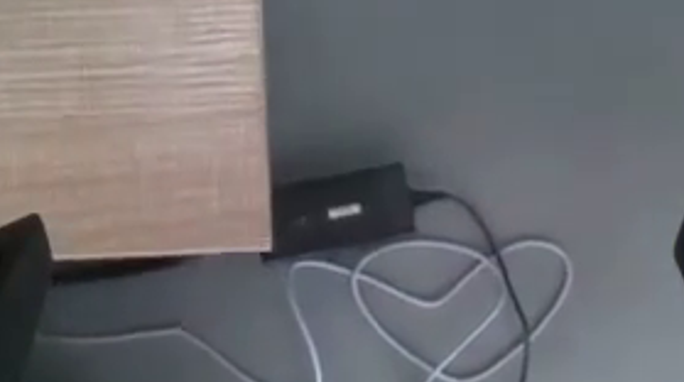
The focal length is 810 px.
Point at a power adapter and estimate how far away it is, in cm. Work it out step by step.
Pixel: (344, 209)
Edge pixels: (330, 177), (342, 245)
Span in pixels = √((342 − 330)² + (245 − 177)²) = 69 px
True span ≈ 8.9 cm
Distance = focal length × true span / span in pixels = 810 × 8.9 / 69 = 104.5 cm
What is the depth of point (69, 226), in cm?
33.2
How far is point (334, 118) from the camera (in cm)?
108.2
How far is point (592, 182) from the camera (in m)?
1.097
